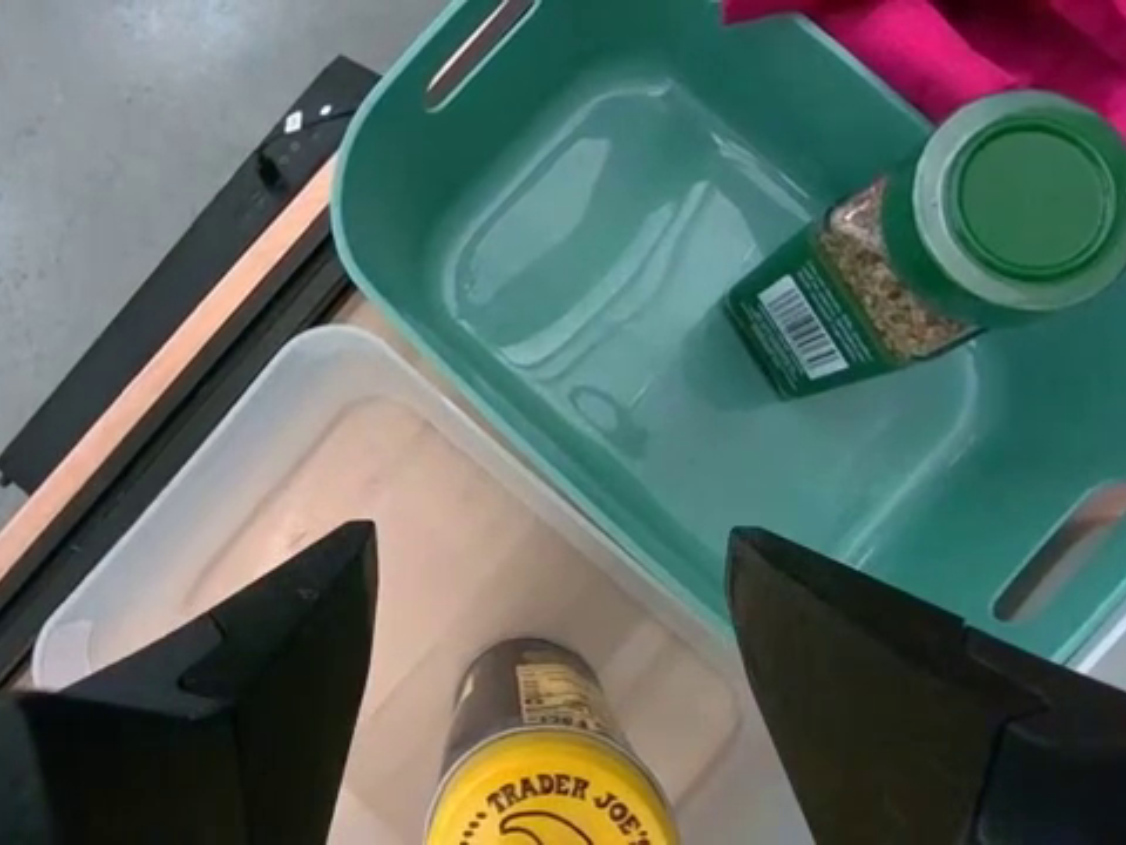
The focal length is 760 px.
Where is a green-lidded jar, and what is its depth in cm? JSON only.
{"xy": [988, 235], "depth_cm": 14.5}
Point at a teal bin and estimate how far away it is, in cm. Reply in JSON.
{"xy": [604, 142], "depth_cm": 25.7}
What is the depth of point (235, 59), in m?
1.132
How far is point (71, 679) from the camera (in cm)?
19.9
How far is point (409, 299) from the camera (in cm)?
22.5
